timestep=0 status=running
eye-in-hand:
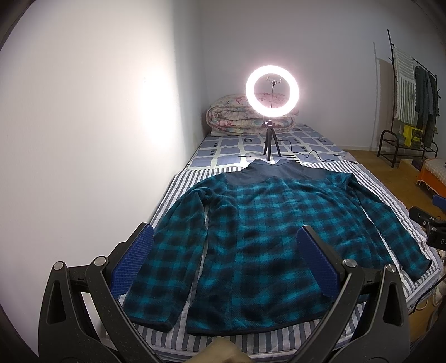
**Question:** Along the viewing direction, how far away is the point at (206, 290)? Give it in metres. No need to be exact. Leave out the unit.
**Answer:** 0.29

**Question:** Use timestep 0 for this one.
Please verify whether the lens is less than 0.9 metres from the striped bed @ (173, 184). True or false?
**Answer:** True

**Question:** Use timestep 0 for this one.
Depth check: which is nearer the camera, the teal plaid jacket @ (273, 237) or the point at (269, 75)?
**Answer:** teal plaid jacket @ (273, 237)

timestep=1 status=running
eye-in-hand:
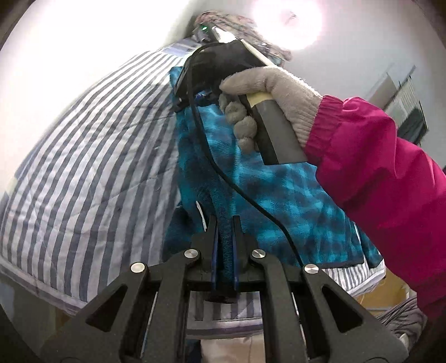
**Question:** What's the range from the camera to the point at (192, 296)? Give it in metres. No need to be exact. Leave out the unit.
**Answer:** 0.15

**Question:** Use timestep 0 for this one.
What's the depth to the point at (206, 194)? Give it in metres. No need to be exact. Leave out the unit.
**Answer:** 0.56

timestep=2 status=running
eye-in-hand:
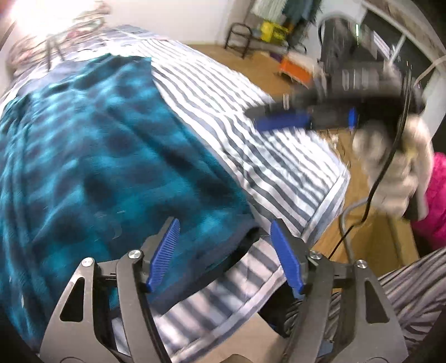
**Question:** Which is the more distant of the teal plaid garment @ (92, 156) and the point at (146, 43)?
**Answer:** point at (146, 43)

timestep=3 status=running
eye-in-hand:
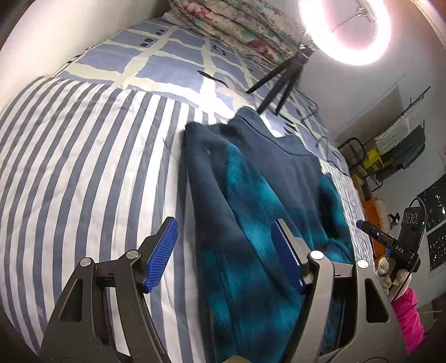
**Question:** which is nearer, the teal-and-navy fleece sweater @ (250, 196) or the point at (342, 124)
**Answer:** teal-and-navy fleece sweater @ (250, 196)

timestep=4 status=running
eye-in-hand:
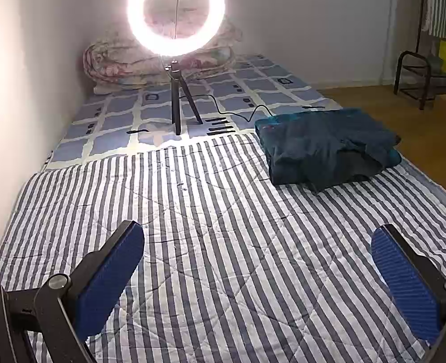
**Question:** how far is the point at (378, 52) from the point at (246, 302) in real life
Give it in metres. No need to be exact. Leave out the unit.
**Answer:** 2.30

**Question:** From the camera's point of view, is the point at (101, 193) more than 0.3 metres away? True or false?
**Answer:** True

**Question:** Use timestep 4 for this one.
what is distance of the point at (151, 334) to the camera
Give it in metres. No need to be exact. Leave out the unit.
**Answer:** 0.32

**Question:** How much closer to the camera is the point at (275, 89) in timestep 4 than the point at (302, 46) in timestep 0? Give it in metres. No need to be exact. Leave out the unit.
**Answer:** 0.26

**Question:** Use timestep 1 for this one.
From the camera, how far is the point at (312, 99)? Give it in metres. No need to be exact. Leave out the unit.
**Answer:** 0.11

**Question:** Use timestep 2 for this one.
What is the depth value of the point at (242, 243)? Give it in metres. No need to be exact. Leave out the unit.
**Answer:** 0.17

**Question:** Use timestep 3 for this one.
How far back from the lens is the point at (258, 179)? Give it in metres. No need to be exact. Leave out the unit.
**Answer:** 0.18

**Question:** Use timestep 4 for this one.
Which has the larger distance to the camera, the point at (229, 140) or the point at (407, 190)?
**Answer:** point at (229, 140)

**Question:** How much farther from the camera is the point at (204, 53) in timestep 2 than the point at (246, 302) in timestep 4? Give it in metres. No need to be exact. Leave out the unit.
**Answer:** 1.01

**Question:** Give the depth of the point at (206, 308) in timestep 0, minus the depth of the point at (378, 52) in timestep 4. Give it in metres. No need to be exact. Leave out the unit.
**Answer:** -1.59

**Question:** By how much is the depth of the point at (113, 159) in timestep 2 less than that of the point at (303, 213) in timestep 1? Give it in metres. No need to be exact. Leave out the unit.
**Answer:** 0.08

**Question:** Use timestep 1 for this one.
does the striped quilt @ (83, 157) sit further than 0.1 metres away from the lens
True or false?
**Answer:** True

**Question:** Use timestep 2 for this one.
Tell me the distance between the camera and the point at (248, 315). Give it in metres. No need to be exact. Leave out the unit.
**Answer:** 0.13

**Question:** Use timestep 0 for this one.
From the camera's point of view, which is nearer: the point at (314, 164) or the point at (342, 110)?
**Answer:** point at (314, 164)

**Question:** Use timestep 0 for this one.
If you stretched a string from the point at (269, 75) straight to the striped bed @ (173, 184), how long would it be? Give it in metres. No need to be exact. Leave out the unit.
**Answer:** 0.73

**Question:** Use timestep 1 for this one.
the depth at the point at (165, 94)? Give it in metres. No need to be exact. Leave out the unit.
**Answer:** 0.34

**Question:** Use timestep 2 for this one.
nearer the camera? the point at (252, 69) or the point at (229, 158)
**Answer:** point at (229, 158)

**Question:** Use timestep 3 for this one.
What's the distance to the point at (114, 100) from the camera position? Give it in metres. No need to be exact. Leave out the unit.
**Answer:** 0.17

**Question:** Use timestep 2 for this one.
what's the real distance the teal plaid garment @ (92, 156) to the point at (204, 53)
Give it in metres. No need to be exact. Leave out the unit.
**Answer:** 1.70

